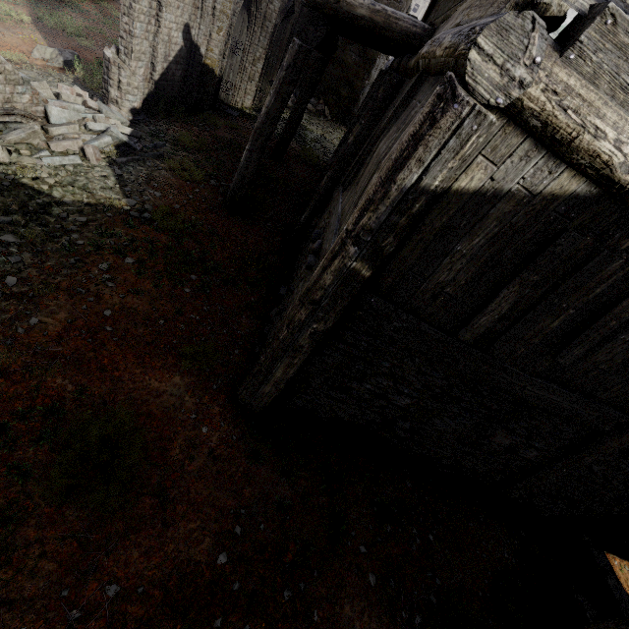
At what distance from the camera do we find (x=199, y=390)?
4.90m

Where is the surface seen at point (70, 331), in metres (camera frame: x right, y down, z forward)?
(-3.58, 0.25, 4.61)

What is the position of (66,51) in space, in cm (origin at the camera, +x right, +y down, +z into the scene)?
(-885, -938, 1122)

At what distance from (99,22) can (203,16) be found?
9404mm

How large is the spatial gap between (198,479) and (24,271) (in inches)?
163

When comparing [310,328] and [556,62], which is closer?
[556,62]

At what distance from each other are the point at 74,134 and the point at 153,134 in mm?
2345

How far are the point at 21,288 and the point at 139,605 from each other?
4492 millimetres

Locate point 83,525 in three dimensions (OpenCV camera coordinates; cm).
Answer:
(-252, 229, 342)

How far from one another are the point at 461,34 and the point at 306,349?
3519 mm

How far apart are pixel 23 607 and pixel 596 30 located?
6809mm

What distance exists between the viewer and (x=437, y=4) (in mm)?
7062

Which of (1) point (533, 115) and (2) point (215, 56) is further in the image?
(2) point (215, 56)

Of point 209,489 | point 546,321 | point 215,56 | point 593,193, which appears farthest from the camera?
point 215,56

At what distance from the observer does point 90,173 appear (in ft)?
22.5

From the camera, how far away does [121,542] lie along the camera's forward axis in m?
3.47

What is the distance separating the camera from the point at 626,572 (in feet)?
22.5

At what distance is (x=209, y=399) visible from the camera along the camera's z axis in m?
4.88

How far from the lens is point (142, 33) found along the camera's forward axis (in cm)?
838

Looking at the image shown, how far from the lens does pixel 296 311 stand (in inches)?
151

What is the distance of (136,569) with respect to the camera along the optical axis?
3.39 metres

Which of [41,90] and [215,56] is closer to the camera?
[41,90]

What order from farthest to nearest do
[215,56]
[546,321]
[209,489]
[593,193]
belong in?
1. [215,56]
2. [209,489]
3. [546,321]
4. [593,193]
